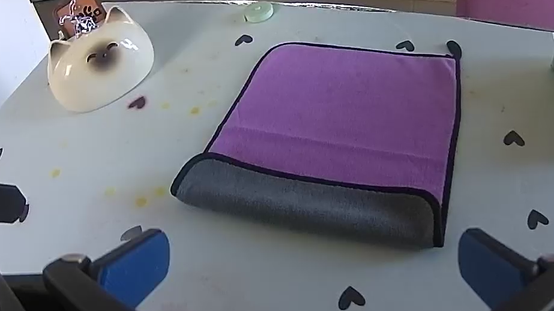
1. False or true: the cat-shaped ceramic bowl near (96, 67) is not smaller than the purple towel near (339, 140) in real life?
false
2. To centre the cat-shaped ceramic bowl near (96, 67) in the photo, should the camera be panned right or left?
left
